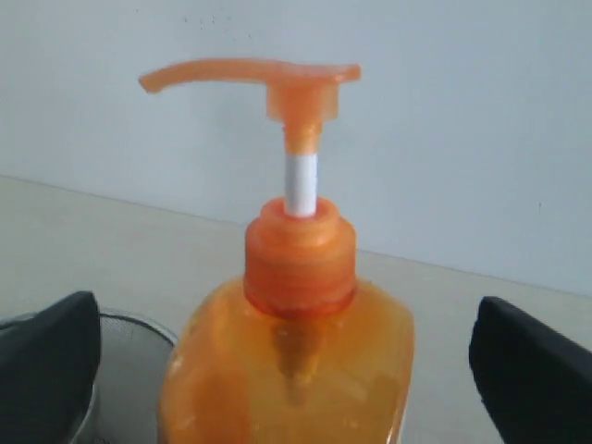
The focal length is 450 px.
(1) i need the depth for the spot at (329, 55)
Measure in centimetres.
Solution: Approx. 50.9 centimetres
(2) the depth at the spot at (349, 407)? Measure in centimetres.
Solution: Approx. 13.1 centimetres
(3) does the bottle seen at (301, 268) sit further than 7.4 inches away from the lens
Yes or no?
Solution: No
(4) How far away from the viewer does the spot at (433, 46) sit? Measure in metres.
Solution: Approx. 0.460 metres
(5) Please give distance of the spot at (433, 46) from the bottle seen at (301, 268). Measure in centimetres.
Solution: Approx. 39.8 centimetres
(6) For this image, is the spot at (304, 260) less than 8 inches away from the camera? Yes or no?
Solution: Yes
